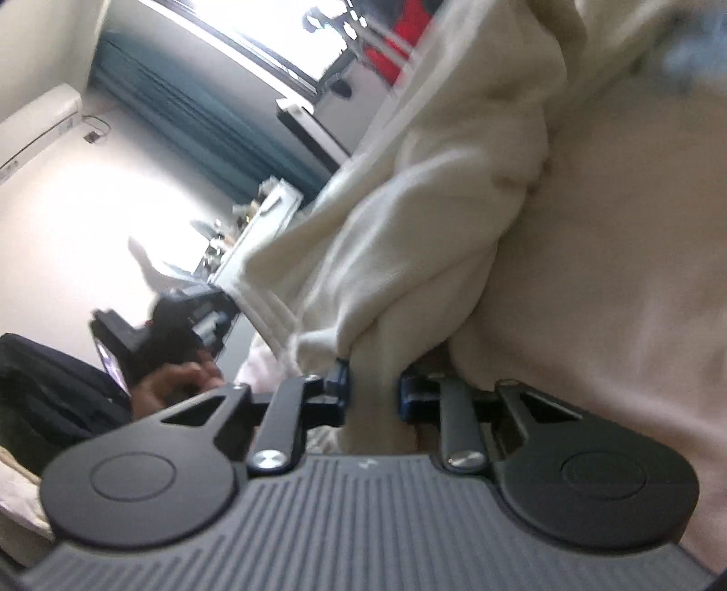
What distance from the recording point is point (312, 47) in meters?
1.479

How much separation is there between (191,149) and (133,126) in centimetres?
54.4

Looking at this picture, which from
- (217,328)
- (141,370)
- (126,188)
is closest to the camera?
(141,370)

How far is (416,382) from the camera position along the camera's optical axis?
99 millimetres

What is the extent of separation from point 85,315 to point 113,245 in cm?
43.8

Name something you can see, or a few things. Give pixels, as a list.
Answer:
- cream knit garment (435, 217)

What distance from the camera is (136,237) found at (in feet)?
5.011

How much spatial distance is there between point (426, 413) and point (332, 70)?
182.9 cm

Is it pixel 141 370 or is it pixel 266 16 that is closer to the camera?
pixel 141 370

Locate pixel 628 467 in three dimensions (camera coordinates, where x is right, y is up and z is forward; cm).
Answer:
(4.9, -3.5, 4.3)

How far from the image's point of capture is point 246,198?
204.7 centimetres

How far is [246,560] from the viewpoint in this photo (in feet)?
0.105

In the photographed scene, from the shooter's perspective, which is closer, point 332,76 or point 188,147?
point 332,76

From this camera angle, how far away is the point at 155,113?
5.400 feet

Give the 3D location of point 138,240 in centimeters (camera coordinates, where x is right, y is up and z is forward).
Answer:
(-126.7, 23.9, 153.1)

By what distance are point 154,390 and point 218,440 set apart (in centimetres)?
25.3

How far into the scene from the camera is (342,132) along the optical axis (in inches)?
67.82

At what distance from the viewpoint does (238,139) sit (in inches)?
69.96
